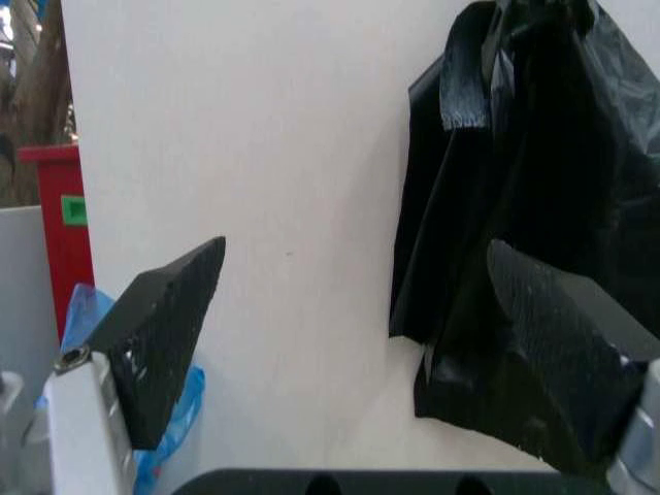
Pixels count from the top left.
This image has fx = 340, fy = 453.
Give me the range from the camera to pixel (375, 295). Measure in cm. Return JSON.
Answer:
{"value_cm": 52.9}
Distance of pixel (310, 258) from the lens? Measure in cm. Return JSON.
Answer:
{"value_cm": 52.0}
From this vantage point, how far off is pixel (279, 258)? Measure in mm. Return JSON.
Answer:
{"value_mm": 521}
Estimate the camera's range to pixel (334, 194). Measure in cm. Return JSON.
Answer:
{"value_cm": 50.0}
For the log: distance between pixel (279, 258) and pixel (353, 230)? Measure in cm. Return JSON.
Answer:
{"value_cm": 11.8}
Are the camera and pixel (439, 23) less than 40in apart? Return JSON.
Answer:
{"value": true}
